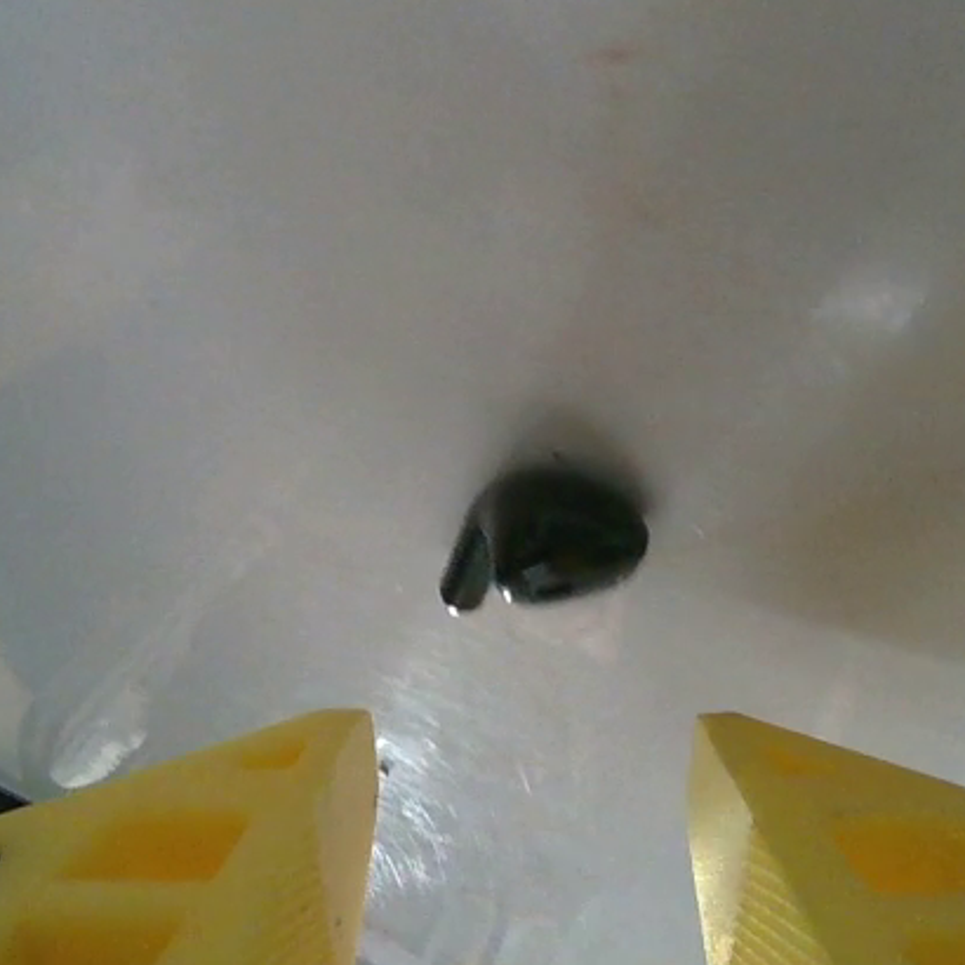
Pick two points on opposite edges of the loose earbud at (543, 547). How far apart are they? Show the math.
True size: about 1.5 cm
Endpoints: (533, 459), (549, 600)
Size in the image = sqrt((549 - 533)^2 + (600 - 459)^2) = 142 px
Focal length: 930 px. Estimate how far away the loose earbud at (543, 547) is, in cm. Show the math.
Distance from the camera = focal length * true size / size in the image = 930 * 1.5 / 142 = 9.8 cm
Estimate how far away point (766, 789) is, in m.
0.073
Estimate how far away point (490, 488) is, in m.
0.105
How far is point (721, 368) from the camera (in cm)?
8.2
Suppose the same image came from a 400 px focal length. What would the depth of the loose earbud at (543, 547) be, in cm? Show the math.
Distance from the camera = focal length * true size / size in the image = 400 * 1.5 / 142 = 4.2 cm
